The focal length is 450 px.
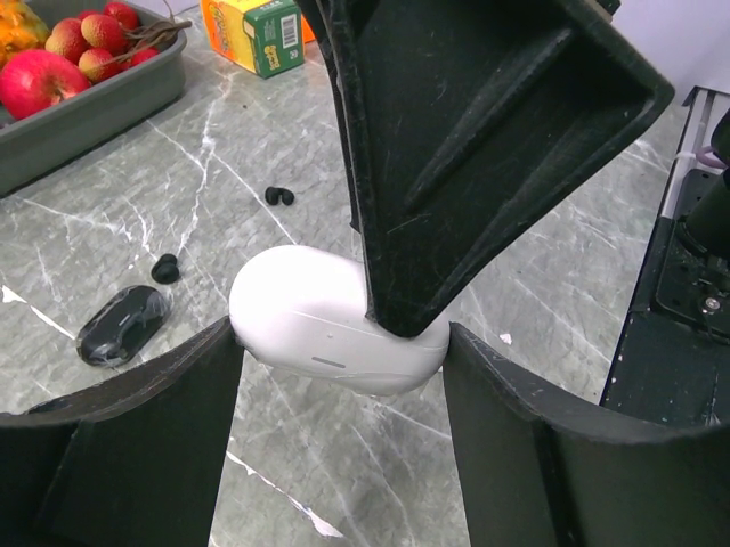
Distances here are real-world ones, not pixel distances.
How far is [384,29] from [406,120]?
0.018 m

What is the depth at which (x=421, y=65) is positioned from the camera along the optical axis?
0.293 ft

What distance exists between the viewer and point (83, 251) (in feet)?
1.239

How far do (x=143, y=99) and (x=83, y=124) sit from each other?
0.069 m

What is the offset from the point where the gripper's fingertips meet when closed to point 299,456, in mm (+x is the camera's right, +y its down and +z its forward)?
(-34, 94, 126)

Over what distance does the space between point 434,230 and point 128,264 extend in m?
0.338

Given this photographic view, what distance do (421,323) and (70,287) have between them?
1.129 ft

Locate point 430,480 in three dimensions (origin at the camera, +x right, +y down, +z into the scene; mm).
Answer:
(40, 123, 268)

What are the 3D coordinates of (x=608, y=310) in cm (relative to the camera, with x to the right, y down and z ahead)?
(19.1, 2.7, 34.6)

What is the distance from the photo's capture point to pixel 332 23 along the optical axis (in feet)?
0.262

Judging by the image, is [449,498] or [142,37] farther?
[142,37]

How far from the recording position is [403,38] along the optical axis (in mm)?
87

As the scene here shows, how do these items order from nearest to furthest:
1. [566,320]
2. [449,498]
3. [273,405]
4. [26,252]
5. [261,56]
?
1. [449,498]
2. [273,405]
3. [566,320]
4. [26,252]
5. [261,56]

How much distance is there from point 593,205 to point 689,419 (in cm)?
20.8

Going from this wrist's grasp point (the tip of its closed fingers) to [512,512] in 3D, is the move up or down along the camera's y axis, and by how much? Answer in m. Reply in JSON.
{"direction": "down", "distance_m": 0.025}

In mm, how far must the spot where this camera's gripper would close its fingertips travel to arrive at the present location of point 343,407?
162

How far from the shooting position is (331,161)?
1.500 feet

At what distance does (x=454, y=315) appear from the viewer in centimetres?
34.2

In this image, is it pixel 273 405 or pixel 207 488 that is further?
pixel 273 405

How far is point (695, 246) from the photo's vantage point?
36.8cm

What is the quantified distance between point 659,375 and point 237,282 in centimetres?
31.2

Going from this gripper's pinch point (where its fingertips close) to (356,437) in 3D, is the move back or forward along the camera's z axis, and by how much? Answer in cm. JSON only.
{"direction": "forward", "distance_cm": 13.4}

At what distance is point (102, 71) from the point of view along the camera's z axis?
0.465m

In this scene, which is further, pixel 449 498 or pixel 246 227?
pixel 246 227

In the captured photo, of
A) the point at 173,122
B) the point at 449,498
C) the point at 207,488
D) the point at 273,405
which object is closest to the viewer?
the point at 207,488

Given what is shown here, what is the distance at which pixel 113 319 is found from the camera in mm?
306

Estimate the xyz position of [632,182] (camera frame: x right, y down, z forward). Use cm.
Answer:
(27.0, -9.4, 44.4)
